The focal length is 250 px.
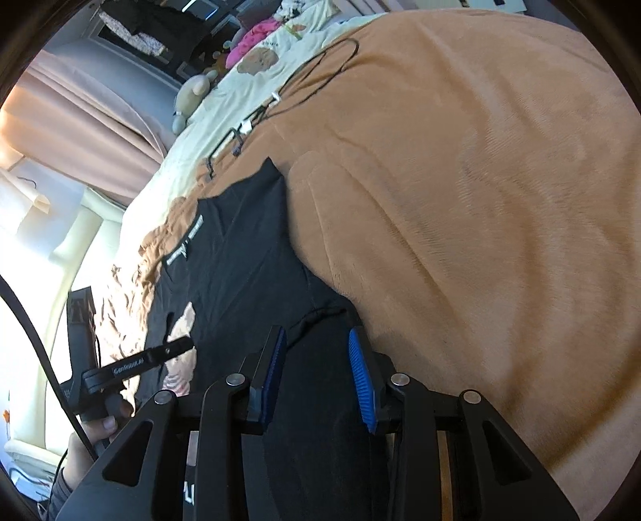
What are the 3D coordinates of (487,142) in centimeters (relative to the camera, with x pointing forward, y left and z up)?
(13.2, -11.8, 9.1)

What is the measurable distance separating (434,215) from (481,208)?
0.103 feet

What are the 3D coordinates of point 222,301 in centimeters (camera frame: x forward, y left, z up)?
(28.9, 11.2, -3.2)

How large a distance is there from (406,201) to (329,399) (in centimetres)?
14.4

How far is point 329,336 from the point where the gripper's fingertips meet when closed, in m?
0.046

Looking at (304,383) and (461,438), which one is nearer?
(461,438)

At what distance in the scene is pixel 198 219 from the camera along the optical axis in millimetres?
432

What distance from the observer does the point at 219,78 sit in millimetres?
1064

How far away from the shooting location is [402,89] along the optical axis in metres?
0.203

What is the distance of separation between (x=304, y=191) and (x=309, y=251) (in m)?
0.080

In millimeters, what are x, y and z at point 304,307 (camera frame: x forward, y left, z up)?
(195, 10, -25)

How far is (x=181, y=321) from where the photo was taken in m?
0.378

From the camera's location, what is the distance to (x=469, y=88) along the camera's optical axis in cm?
15.2

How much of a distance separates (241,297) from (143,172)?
4.967 feet

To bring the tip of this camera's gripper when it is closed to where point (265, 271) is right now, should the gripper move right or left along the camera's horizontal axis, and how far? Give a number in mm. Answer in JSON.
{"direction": "left", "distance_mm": 51}

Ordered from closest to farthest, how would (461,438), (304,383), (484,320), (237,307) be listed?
1. (461,438)
2. (484,320)
3. (304,383)
4. (237,307)

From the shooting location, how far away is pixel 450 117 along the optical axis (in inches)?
6.29

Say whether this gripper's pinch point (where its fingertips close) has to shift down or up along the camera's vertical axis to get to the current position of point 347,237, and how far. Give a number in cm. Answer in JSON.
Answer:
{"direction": "up", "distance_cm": 6.5}

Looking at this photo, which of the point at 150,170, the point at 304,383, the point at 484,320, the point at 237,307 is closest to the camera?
the point at 484,320

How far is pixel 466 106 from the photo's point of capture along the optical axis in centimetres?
15.1

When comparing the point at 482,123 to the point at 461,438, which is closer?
the point at 461,438

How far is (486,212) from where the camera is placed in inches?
4.79

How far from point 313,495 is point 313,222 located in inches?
8.87

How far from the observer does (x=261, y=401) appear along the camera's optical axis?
0.239ft

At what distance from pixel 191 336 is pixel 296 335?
0.711 feet

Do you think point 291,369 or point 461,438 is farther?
point 291,369

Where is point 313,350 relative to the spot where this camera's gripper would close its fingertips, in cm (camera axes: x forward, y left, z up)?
(4.9, 0.4, -1.8)
